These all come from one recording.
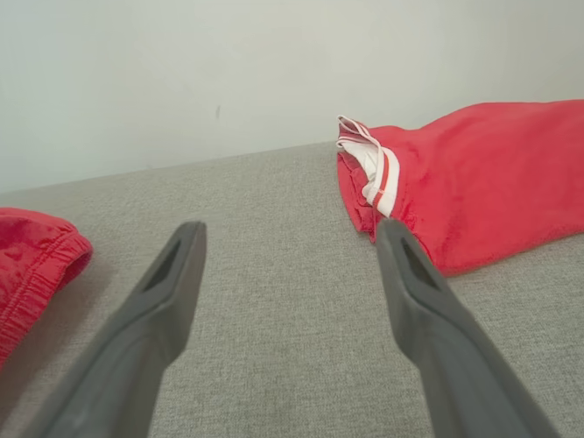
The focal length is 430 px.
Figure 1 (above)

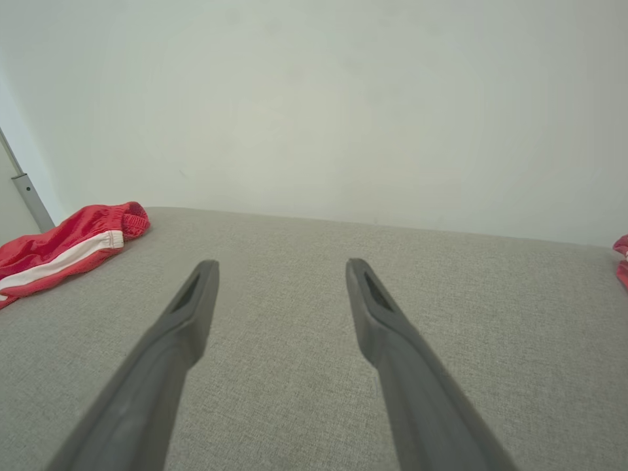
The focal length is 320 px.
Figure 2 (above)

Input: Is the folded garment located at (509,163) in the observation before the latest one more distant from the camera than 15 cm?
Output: Yes.
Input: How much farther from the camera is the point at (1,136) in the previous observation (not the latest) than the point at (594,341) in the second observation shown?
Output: 35.0 cm.
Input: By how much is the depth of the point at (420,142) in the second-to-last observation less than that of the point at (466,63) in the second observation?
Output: 12.4 cm.
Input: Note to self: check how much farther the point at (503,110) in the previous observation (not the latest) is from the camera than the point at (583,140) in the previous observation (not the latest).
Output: 5.1 cm.
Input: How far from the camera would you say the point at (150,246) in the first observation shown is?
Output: 29.9 cm.
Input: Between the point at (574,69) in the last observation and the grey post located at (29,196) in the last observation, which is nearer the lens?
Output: The point at (574,69) in the last observation.
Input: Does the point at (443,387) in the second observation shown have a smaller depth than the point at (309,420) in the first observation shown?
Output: Yes.
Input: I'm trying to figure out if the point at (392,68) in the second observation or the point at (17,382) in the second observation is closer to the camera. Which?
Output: The point at (17,382) in the second observation.
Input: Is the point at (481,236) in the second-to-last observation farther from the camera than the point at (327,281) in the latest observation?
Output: No.
